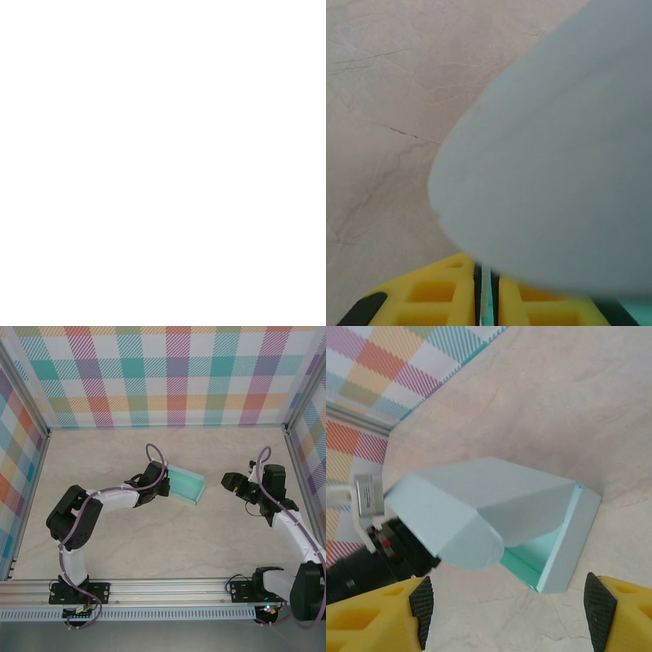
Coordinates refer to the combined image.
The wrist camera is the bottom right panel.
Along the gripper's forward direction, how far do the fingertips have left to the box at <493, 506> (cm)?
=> 9.1
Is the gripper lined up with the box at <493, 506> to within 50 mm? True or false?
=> True
